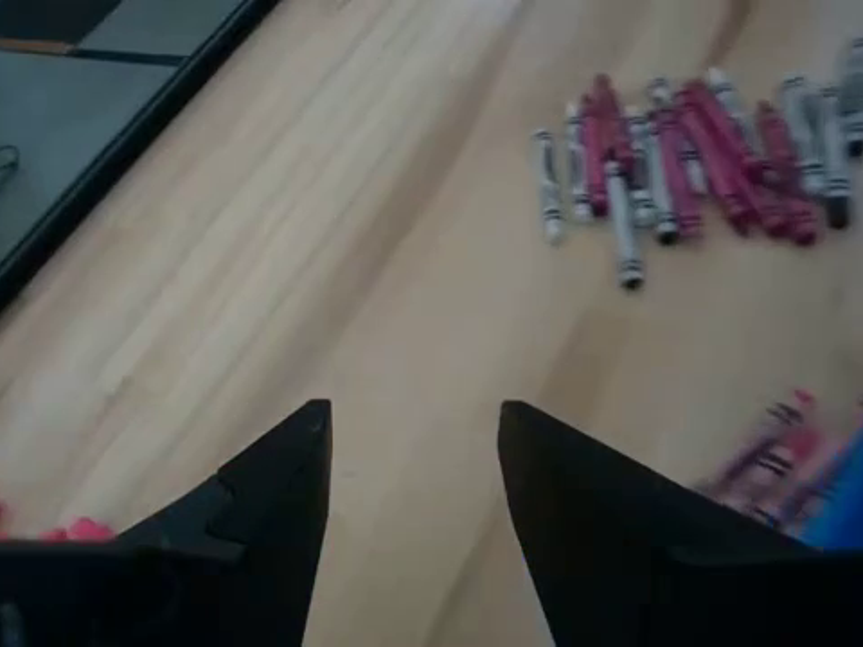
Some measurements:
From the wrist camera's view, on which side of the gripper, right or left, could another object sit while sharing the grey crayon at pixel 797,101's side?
Right

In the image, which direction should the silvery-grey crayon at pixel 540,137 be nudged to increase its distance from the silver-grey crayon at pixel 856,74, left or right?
Left

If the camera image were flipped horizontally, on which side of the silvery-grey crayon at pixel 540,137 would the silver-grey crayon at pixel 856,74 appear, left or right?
Left

